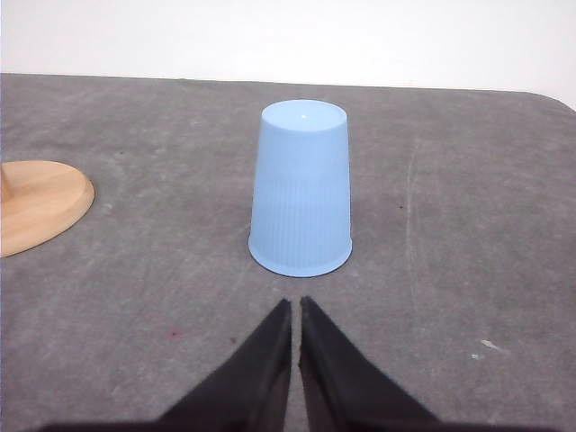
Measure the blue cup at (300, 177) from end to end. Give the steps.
Physical size ≈ 12.5 cm
Endpoints: (300, 100), (300, 276)
Size in pixels = 276 - 100 = 176 px
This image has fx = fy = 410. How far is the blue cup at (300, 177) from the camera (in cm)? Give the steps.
Depth = focal length · physical size / size in pixels = 410 · 12.5 / 176 = 29.1 cm
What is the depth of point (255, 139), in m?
0.500
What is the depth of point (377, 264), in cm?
31.1
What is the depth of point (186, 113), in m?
0.560
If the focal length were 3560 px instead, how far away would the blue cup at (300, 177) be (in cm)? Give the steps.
Depth = focal length · physical size / size in pixels = 3560 · 12.5 / 176 = 252.8 cm
